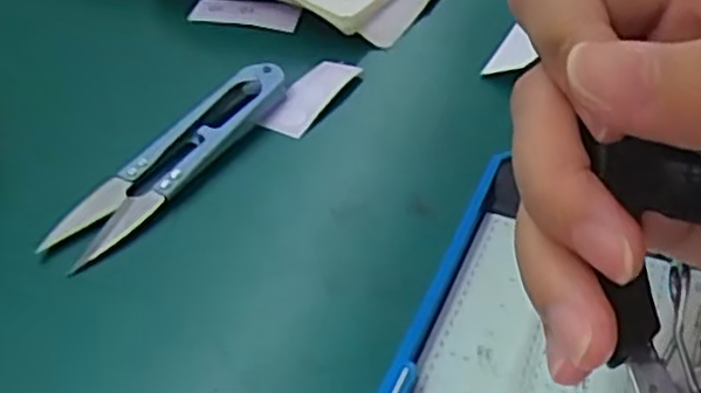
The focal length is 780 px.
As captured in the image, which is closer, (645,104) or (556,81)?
(645,104)

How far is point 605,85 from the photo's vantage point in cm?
13.0

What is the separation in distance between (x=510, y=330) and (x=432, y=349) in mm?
23

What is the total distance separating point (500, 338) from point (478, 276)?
0.022m

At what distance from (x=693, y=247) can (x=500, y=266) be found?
0.078m

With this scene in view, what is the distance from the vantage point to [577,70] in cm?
13.2

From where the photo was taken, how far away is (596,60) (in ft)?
0.434

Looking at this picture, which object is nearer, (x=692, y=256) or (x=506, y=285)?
(x=692, y=256)

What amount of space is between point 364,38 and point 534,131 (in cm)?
18.1

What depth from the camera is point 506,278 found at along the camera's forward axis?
221 mm

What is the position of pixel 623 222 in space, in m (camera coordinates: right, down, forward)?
(0.049, 0.005, 0.136)

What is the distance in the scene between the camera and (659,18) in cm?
15.5

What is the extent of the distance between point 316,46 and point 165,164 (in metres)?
0.093

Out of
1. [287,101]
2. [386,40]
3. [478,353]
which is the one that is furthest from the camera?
[386,40]

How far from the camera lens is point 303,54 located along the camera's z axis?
332 mm

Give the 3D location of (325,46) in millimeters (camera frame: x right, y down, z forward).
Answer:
(-10, -62, 324)

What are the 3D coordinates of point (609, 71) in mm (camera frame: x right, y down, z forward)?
(45, -21, 131)

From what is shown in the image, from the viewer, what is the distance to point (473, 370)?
199mm

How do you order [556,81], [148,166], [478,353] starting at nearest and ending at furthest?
[556,81] < [478,353] < [148,166]

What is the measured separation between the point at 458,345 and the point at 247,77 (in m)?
0.138

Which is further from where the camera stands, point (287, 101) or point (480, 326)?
point (287, 101)

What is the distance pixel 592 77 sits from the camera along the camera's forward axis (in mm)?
131

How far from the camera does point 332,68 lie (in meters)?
0.308
